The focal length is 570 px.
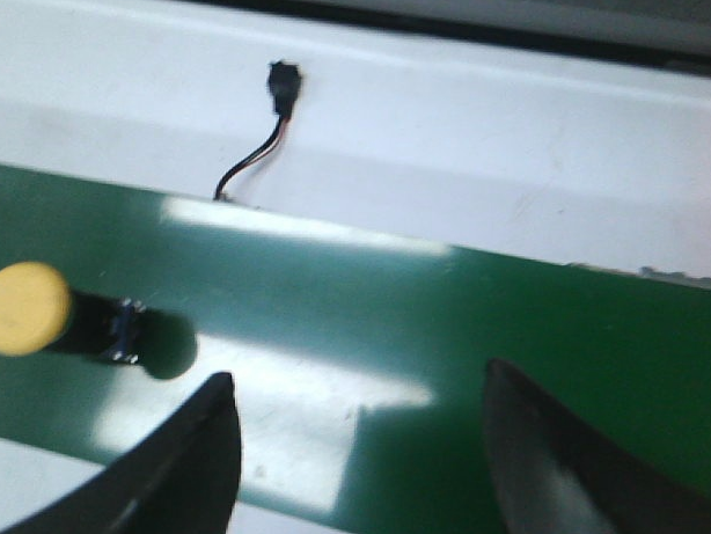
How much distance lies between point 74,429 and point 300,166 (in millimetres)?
205

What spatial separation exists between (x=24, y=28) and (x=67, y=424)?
1.078 ft

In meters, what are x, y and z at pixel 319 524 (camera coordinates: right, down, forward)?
(-0.017, 0.117, 0.264)

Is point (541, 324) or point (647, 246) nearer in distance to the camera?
point (541, 324)

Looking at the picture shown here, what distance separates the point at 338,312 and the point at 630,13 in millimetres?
246

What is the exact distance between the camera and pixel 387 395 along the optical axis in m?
0.275

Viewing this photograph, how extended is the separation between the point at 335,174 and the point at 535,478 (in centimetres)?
31.2

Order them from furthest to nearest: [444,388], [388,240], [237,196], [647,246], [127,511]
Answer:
1. [237,196]
2. [647,246]
3. [388,240]
4. [444,388]
5. [127,511]

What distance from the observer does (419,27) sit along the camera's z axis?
1.340 feet

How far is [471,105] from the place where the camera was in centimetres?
38.8

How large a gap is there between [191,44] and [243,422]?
0.946 ft

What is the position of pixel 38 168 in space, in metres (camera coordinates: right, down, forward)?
(-0.223, -0.069, 0.402)

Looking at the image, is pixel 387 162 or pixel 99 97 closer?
pixel 387 162

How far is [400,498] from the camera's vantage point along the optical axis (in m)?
0.263

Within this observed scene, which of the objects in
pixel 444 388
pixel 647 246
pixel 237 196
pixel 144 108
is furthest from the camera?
pixel 144 108

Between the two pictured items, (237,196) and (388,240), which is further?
(237,196)

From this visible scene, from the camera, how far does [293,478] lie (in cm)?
26.9

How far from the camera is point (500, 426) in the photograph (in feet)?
0.331

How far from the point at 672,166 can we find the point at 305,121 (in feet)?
0.788

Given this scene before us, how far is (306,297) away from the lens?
11.43 inches

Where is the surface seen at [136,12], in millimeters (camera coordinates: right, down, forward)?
(-168, -195, 436)

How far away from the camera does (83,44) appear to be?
432 mm

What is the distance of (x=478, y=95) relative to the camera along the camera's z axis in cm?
39.0
